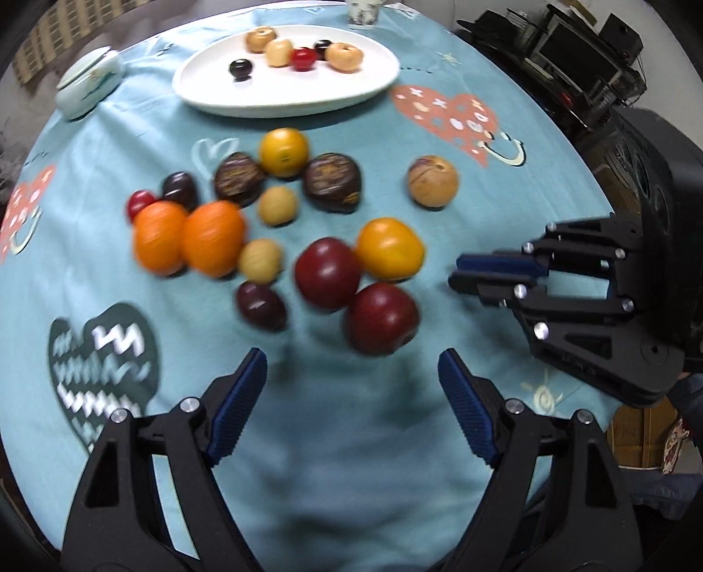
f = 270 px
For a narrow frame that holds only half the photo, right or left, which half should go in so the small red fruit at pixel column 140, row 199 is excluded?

right

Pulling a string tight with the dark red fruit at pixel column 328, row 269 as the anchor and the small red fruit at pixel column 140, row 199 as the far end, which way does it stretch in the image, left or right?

left

